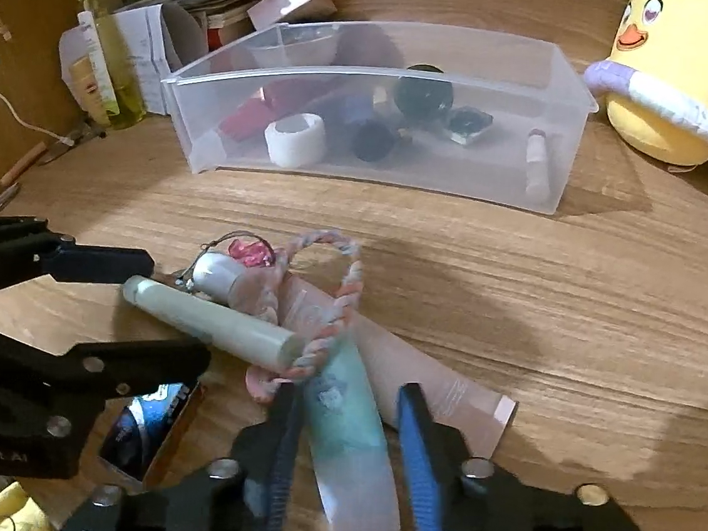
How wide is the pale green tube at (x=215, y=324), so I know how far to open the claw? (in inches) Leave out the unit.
0.6
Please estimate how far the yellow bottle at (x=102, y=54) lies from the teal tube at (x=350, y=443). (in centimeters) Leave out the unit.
45.0
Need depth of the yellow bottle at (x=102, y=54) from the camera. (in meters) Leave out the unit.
0.297
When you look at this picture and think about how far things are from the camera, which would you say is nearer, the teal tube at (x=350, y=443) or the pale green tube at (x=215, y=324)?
teal tube
